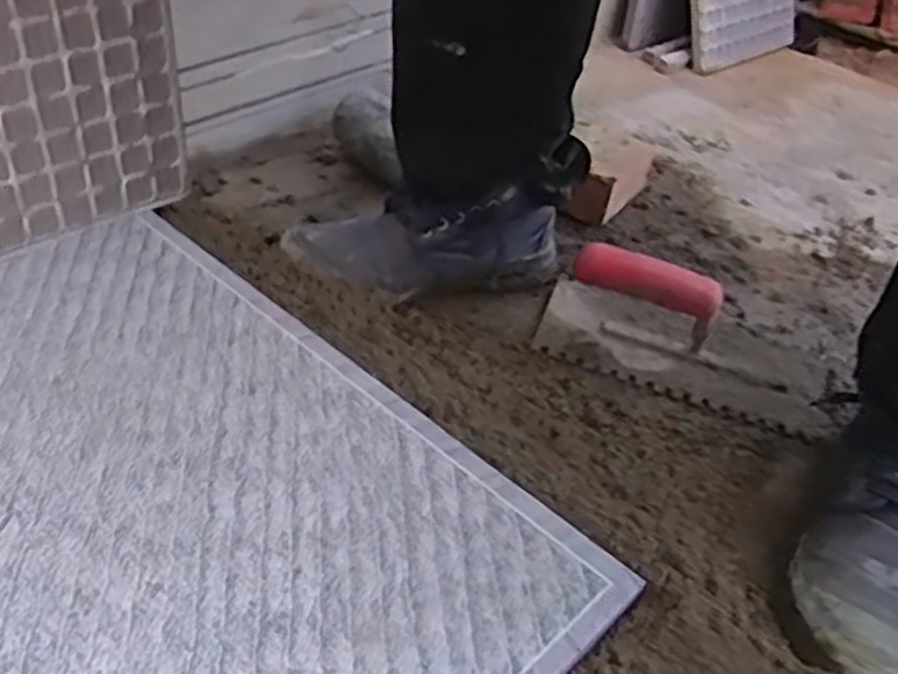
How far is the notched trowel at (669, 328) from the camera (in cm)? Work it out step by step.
Endpoints: (542, 311), (845, 412)
Actual size ≈ 26.4 cm
Apparent size = √((845 − 542)² + (412 − 311)²) = 319 px
Focal length ≈ 860 px
Distance = focal length × actual size ÷ apparent size = 860 × 26.4 ÷ 319 = 71.2 cm
